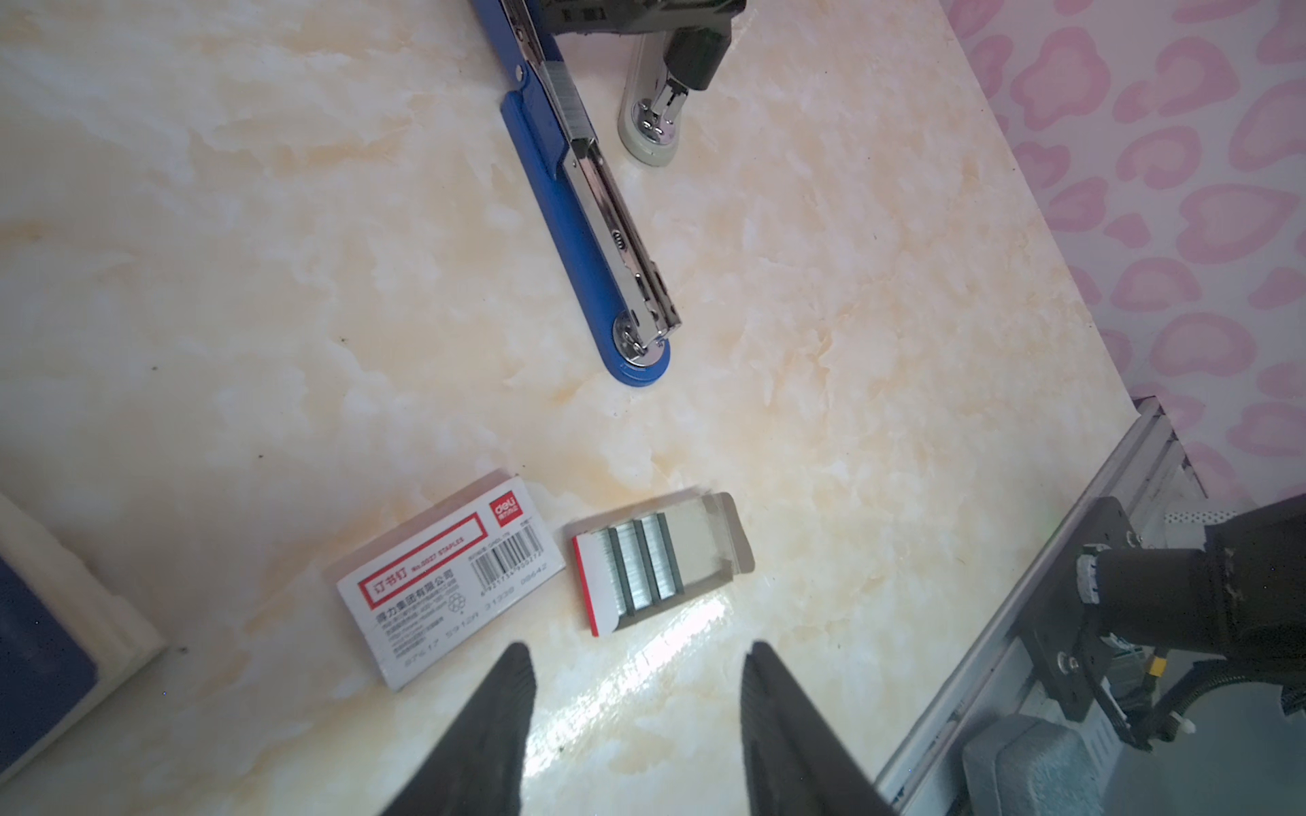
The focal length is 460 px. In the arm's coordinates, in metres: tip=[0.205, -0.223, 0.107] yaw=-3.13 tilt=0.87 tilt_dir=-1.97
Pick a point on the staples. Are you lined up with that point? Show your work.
Staples: at (640, 565)
Where the gripper would land if it went straight down: (519, 620)
Offset right in the image ≈ 0.052 m
Offset up in the image ≈ 0.019 m
Image right, in the arm's axes = (cos(yaw), sin(yaw)) = (cos(-3.13), sin(-3.13)) = (-1.000, -0.012)
Image up, in the arm's axes = (-sin(yaw), cos(yaw)) = (0.012, -1.000)
Move = offset right × image right + offset up × image up = 0.052 × (-1.000, -0.012) + 0.019 × (0.012, -1.000) = (-0.052, -0.020) m
New position = tip + move = (0.205, -0.223) + (-0.052, -0.020) = (0.153, -0.243) m
Length of the move = √((-0.052)² + (-0.020)²) = 0.056 m
Lined up (within 0.02 m)? 0.056 ≥ 0.02, so no
